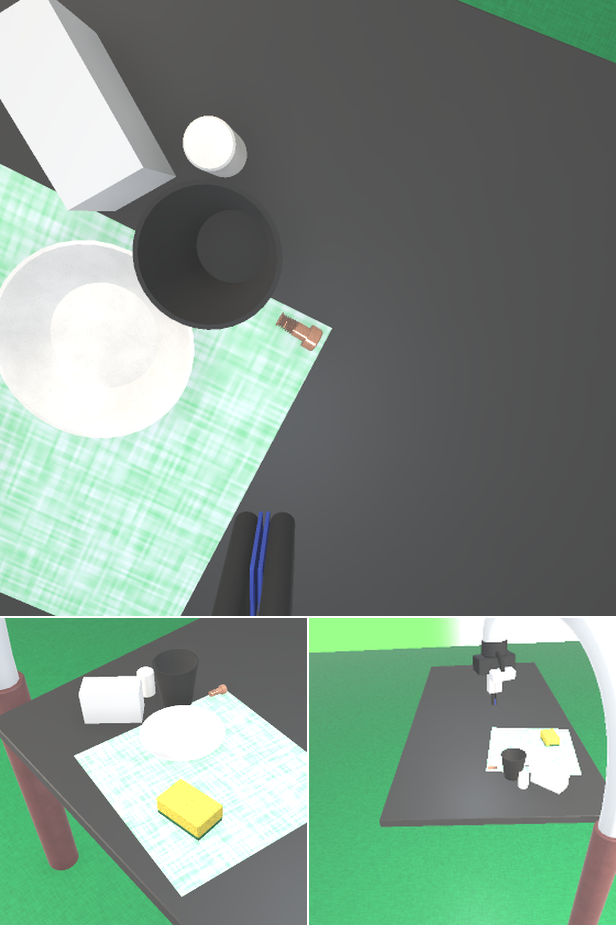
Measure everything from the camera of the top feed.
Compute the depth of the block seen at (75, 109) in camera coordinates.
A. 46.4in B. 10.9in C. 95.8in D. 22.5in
B.
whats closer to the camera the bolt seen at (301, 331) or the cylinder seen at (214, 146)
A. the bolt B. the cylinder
B.
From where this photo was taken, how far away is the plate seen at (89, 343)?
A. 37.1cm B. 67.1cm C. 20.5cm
A.
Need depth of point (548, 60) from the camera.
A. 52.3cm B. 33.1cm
B.
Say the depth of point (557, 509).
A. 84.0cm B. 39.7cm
B.
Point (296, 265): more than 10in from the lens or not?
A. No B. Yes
B.
